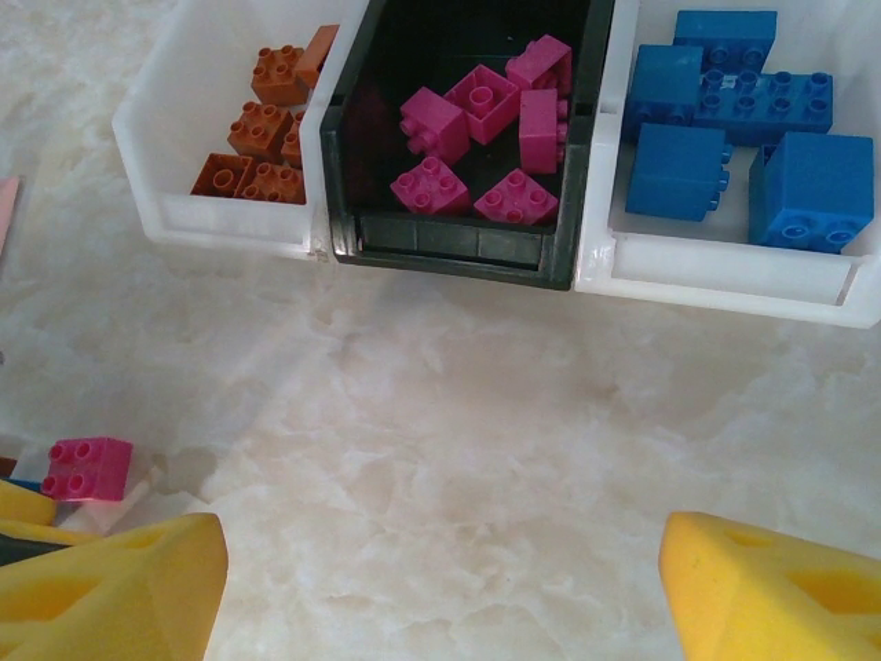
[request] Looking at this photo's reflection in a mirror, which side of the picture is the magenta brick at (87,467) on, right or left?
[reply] right
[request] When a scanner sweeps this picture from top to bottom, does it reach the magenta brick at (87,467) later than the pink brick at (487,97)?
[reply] yes
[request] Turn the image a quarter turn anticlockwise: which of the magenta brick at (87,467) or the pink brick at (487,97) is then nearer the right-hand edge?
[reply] the magenta brick
